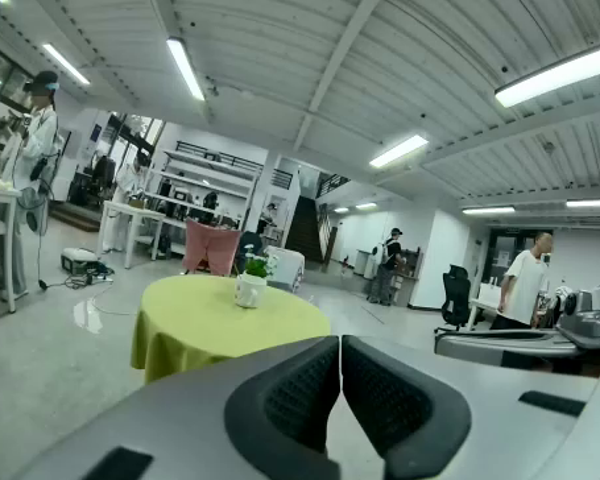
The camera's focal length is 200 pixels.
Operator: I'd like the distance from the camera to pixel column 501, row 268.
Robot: Roughly 3.84 metres
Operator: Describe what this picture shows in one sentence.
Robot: A gripper is in front of a round table with a yellow-green cloth and a potted plant, in a large white room where several people are standing.
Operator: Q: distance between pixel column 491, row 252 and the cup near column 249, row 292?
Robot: Roughly 6.65 metres
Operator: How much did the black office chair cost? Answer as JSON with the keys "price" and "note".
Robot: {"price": null, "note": "The photo can't show what the chair cost."}
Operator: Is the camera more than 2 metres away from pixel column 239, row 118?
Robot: Yes
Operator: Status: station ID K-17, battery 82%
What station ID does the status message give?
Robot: The station ID is K-17.
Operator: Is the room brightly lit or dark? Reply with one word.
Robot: Bright
